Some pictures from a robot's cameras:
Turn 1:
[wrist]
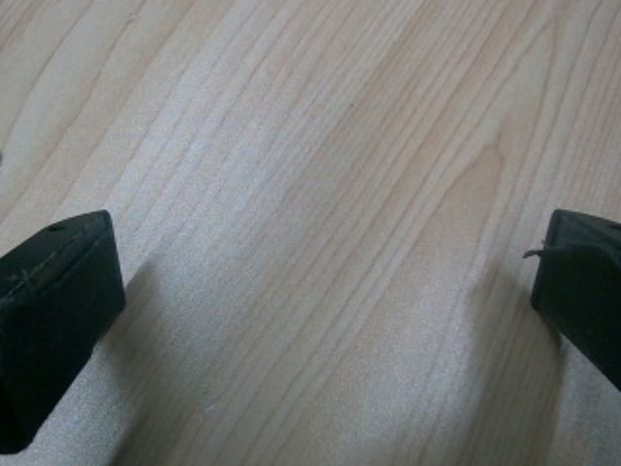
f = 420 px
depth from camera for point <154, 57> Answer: By my estimate, point <154, 57> is 12.2 cm from the camera.
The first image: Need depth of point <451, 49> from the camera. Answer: Measured from the camera, point <451, 49> is 12.6 cm away.
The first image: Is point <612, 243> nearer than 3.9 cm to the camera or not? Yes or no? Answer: no
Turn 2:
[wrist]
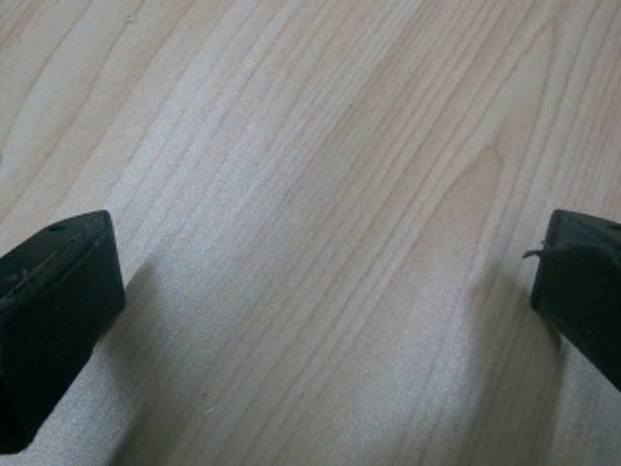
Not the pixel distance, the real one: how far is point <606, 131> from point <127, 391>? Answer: The actual distance between point <606, 131> and point <127, 391> is close to 13.7 cm.
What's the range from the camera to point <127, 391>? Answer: Looking through the camera, point <127, 391> is about 8.7 cm away.
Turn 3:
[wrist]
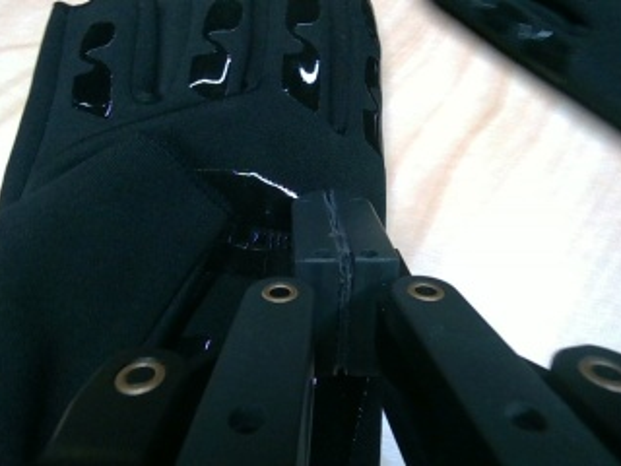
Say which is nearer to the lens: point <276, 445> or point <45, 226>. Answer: Depth-wise, of point <276, 445> and point <45, 226>, the nearer is point <276, 445>.
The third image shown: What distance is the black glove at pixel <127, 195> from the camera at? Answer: The z-distance from the camera to the black glove at pixel <127, 195> is 9.9 cm.
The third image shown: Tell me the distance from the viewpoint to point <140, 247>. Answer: The image puts point <140, 247> at a depth of 9.6 cm.
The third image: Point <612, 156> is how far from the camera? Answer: Relative to the camera, point <612, 156> sits at a depth of 13.7 cm.
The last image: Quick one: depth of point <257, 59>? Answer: Seen from the camera, point <257, 59> lies at a depth of 12.1 cm.
